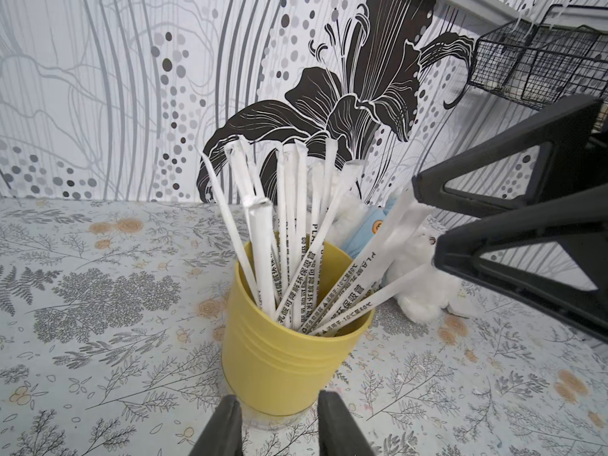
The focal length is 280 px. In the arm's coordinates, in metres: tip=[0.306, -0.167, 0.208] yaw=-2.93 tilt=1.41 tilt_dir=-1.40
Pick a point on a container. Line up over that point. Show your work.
Container: at (281, 364)
Where the gripper would land: below the image
Offset right in the image ≈ 0.024 m
Offset up in the image ≈ 0.066 m
Image right, in the arm's axes = (cos(yaw), sin(yaw)) = (cos(-2.93), sin(-2.93)) = (-0.978, -0.210)
Image up, in the arm's axes = (-sin(yaw), cos(yaw)) = (0.210, -0.978)
Move = offset right * image right + offset up * image up = 0.024 * (-0.978, -0.210) + 0.066 * (0.210, -0.978) = (-0.010, -0.070) m
New position = tip + move = (0.306, -0.167) + (-0.010, -0.070) = (0.296, -0.237) m
Distance to move = sqrt((-0.010)^2 + (-0.070)^2) = 0.071 m
Already lined up (within 0.02 m)? 0.071 >= 0.02, so no
